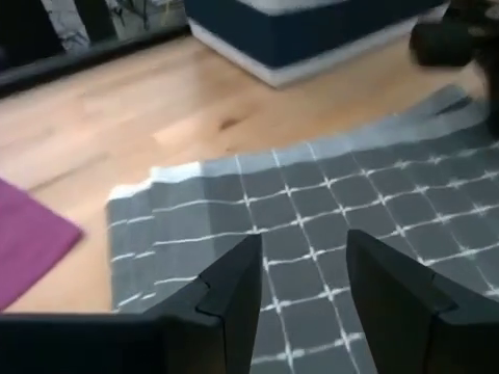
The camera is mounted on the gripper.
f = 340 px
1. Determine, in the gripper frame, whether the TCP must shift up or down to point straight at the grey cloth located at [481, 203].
Down.
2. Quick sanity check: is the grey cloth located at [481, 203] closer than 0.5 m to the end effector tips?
Yes.
